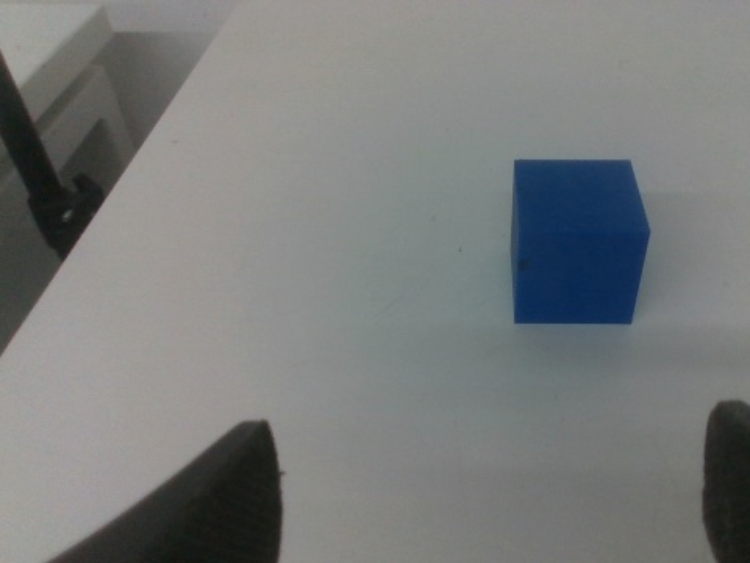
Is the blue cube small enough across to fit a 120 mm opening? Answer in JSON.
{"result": true}
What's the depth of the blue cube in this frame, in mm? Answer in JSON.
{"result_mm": 256}
